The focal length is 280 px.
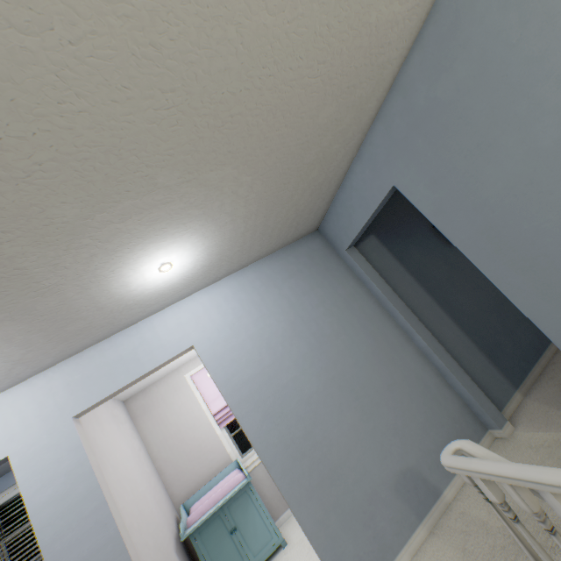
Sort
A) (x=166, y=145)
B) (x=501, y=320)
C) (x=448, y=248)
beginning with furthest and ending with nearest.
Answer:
(x=448, y=248), (x=501, y=320), (x=166, y=145)

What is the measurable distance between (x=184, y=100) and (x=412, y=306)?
2685 mm

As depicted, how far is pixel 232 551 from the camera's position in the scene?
3.04 m

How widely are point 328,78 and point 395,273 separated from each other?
7.01 ft

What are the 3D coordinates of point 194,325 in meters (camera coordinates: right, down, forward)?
(-0.73, 0.38, 2.36)

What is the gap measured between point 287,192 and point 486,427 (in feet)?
8.67

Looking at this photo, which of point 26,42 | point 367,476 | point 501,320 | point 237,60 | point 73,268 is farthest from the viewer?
point 501,320

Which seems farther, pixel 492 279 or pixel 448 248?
pixel 448 248

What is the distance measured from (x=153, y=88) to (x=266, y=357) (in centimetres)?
194

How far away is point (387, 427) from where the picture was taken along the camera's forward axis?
2299 millimetres

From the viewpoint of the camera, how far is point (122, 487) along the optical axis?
241 cm

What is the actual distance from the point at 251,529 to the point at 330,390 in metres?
2.18

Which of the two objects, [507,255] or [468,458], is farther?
[507,255]

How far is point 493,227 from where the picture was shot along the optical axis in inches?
66.8

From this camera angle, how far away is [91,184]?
1.11 metres

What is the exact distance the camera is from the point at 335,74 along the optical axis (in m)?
1.42

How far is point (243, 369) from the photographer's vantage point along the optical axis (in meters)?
2.28

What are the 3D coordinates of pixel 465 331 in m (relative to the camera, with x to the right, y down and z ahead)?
(1.89, 0.53, 2.88)

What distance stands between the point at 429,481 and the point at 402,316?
1.31 meters

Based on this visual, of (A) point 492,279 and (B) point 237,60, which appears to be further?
(A) point 492,279

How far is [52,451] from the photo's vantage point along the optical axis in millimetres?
1818

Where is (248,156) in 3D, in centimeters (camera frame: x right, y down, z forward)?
(-17, -67, 152)

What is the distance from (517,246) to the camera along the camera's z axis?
1.64m
